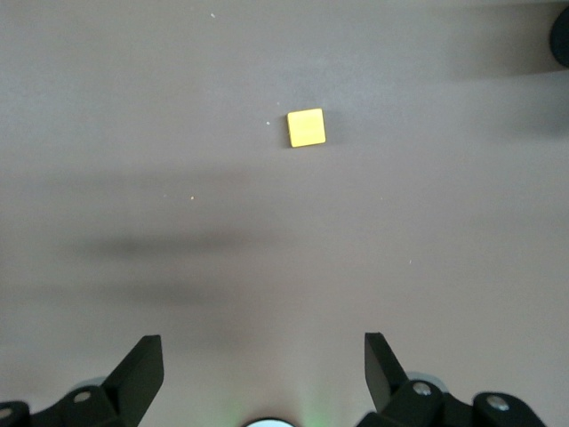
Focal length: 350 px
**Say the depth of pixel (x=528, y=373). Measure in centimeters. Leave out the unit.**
67.5

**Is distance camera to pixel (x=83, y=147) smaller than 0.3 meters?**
No

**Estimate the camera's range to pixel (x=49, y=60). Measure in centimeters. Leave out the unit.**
50.1

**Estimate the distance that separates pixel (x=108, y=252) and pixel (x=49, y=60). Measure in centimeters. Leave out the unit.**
30.6

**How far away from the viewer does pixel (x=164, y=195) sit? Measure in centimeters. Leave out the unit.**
55.9

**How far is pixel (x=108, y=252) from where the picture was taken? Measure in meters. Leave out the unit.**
0.582

